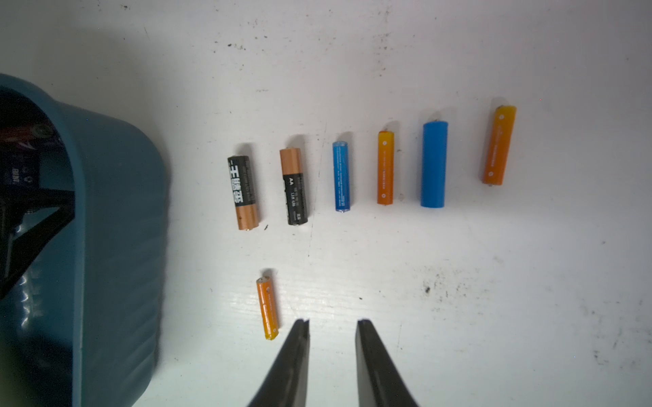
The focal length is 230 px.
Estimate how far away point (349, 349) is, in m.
0.174
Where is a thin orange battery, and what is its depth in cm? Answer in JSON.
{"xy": [266, 290], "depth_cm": 17.0}
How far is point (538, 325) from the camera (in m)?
0.154
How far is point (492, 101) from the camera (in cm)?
14.1
